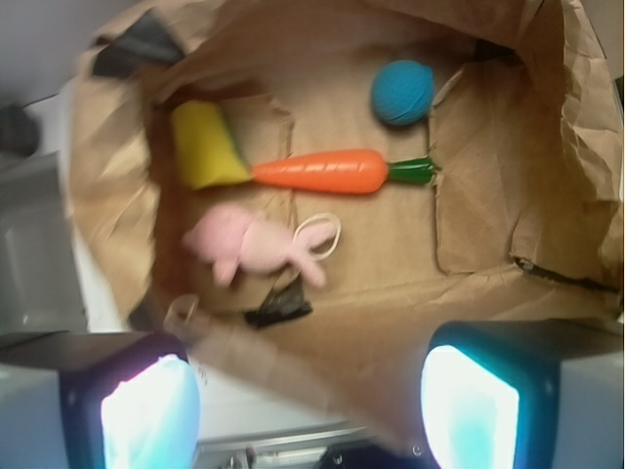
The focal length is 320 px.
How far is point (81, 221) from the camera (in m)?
0.133
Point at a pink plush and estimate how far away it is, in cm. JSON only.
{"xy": [250, 244], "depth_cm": 19.7}
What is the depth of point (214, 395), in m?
0.238
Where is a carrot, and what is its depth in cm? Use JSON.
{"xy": [323, 171], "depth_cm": 21.1}
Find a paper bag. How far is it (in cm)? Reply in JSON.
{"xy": [489, 224], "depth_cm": 22.6}
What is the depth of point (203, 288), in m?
0.228
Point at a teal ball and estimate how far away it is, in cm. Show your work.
Location: (403, 91)
Opposite edges: (370, 92), (434, 92)
Size in the image = 434 - 370 = 64 px
True size ≈ 4.0 cm
Depth = focal length × true size / size in the image = 320 × 4.0 / 64 = 20.0 cm
